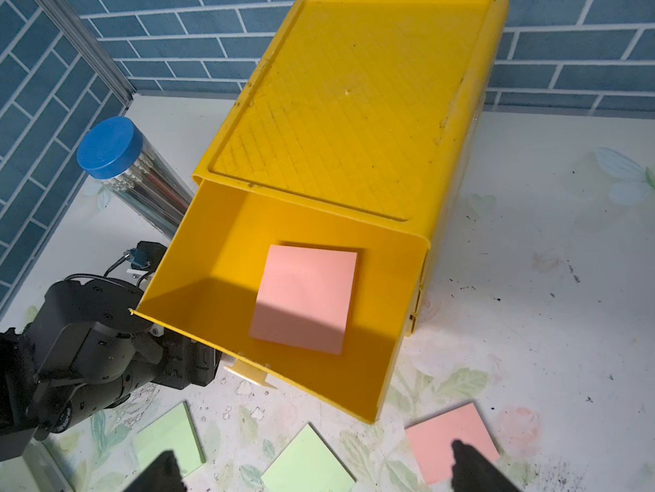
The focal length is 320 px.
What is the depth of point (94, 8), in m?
0.60
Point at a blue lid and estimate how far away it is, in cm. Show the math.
Pixel: (113, 143)
Edge pixels: (85, 170), (135, 126)
Apparent size = sqrt((135 - 85)^2 + (170 - 126)^2) = 67 px
Actual size: about 6.5 cm
Distance from the camera = focal length * actual size / apparent size = 320 * 6.5 / 67 = 31.0 cm
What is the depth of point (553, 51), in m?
0.42
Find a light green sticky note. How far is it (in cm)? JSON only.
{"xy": [308, 482], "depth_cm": 35.7}
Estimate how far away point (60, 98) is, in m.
0.64
